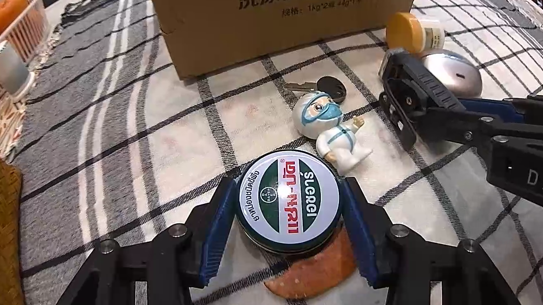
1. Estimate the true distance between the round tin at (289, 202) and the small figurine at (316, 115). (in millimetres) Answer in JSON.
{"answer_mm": 50}
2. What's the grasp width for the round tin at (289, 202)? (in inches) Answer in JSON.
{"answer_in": 1.7}
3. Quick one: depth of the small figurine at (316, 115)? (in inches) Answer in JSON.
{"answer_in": 5.3}
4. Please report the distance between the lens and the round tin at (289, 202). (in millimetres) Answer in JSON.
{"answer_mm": 103}
